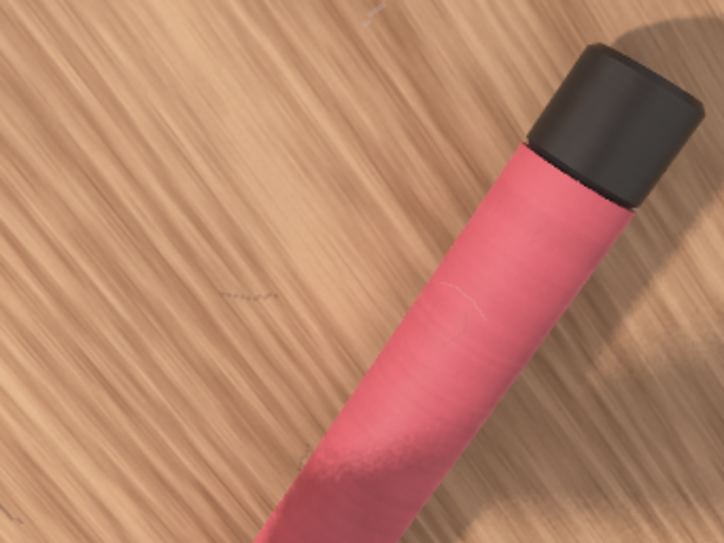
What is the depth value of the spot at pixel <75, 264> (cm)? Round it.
Roughly 14 cm.
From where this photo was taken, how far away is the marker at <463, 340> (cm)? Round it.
Depth: 13 cm.
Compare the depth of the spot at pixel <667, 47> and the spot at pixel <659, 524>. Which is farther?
The spot at pixel <659, 524> is further away.
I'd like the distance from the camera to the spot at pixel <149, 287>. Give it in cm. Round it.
Close to 14 cm.
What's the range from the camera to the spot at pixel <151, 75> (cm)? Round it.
Approximately 13 cm.
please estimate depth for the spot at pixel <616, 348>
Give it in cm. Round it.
It's about 15 cm away.
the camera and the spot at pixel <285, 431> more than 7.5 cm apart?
Yes
